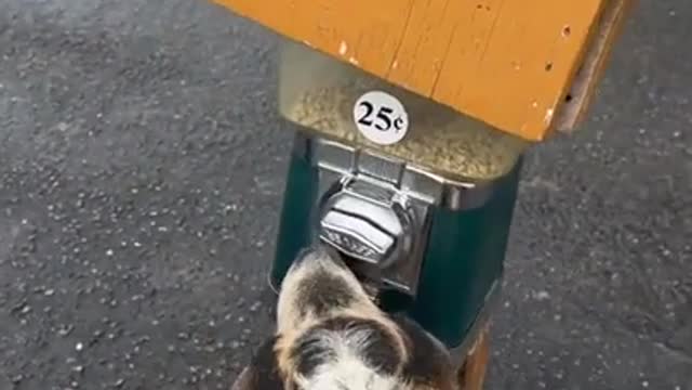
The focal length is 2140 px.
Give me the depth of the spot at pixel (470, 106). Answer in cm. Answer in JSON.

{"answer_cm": 145}

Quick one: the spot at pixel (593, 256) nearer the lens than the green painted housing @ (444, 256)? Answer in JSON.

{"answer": false}

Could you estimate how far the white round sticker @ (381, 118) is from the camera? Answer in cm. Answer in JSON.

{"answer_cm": 158}

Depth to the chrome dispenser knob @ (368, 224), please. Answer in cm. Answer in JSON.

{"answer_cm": 161}

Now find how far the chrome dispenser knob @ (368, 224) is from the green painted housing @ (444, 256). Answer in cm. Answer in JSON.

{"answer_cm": 14}

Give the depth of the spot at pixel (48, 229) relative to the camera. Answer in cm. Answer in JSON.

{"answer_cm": 230}

